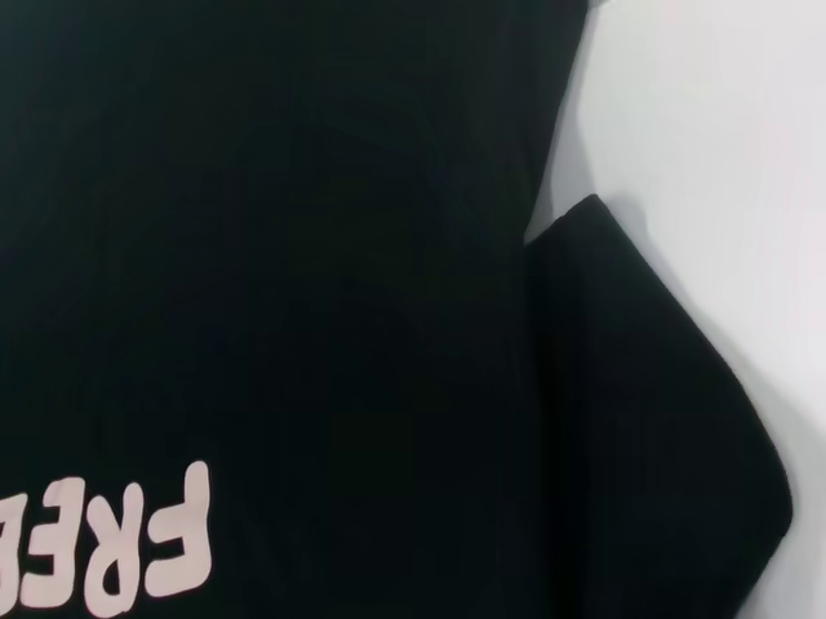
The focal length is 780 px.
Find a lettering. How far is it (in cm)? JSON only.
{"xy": [128, 548], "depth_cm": 31.6}
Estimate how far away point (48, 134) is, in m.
0.483
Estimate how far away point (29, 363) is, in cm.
40.4
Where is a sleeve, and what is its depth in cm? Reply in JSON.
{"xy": [644, 437], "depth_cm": 22.4}
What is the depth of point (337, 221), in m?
0.319
